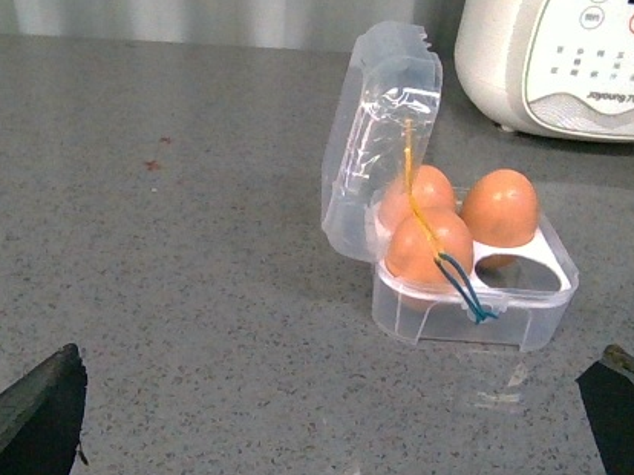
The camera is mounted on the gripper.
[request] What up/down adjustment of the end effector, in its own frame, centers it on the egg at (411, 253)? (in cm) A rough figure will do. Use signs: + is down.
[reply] +8
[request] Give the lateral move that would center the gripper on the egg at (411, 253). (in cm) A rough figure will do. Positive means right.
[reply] +5
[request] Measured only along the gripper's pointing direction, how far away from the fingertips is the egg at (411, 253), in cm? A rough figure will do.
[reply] 17
